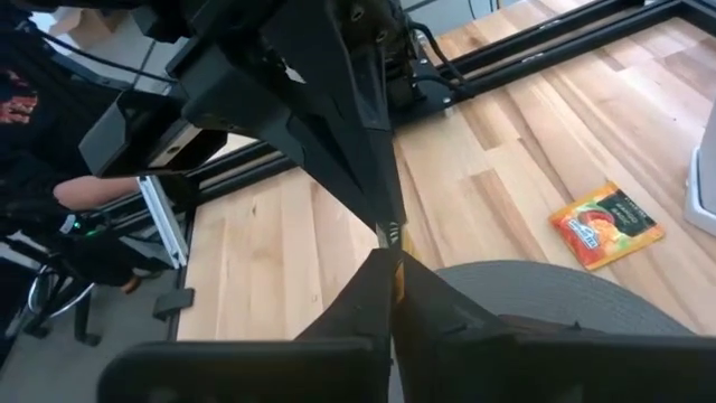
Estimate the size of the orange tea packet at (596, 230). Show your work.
True size: about 7.4 cm
Edge pixels: (569, 246), (639, 207)
Size in pixels = sqrt((639 - 569)^2 + (246 - 207)^2) = 80 px
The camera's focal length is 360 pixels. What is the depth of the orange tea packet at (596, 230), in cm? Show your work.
Distance from the camera = focal length * true size / size in pixels = 360 * 7.4 / 80 = 33.3 cm
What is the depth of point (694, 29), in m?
0.438
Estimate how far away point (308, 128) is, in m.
0.123
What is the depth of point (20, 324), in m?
1.835
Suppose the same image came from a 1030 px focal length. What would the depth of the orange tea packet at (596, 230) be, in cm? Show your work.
Distance from the camera = focal length * true size / size in pixels = 1030 * 7.4 / 80 = 95.3 cm
